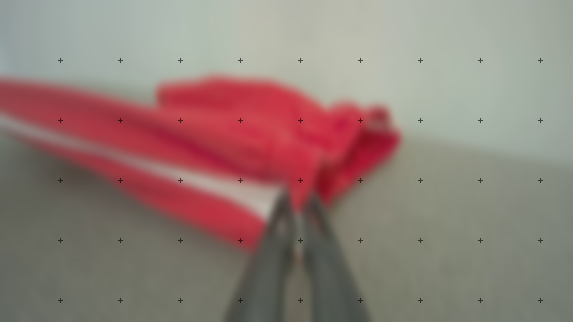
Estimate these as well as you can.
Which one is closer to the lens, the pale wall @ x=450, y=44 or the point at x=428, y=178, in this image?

the point at x=428, y=178

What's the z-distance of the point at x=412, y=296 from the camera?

12.7 centimeters

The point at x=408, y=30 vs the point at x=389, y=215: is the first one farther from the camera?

yes

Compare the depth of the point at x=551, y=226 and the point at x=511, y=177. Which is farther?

the point at x=511, y=177

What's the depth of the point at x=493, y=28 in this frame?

34.4 centimeters

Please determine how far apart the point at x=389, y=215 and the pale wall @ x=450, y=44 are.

32.2 centimeters

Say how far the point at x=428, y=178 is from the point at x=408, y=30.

26.9 centimeters

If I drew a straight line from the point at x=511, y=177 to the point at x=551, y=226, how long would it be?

7.3 centimeters

